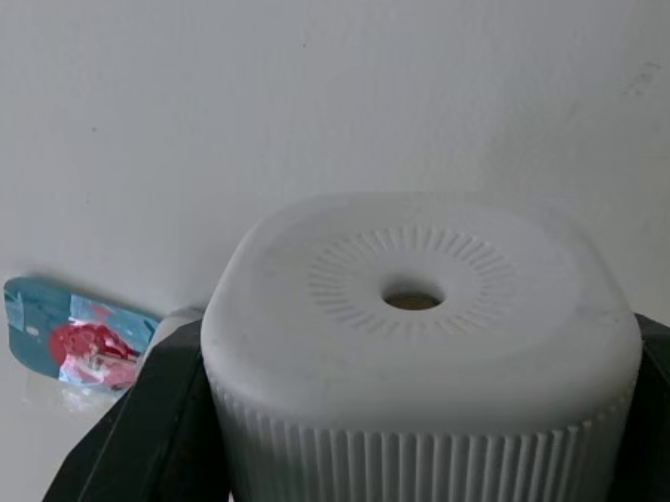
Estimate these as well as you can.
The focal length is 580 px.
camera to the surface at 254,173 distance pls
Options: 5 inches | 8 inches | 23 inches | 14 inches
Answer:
8 inches
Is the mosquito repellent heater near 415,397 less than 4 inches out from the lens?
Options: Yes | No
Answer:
Yes
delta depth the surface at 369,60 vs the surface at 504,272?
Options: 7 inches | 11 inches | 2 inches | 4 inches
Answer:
4 inches
